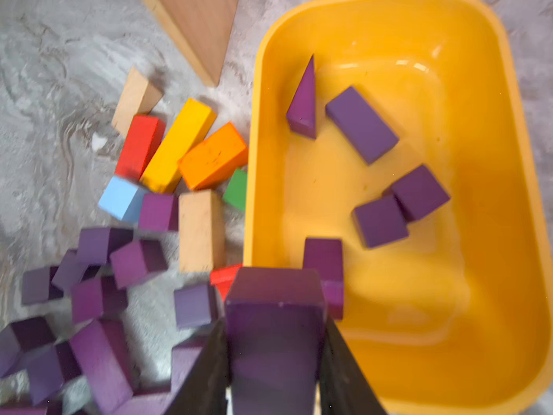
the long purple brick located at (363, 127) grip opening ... 0.031 metres
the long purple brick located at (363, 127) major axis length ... 0.060 metres
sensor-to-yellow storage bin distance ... 0.186 metres
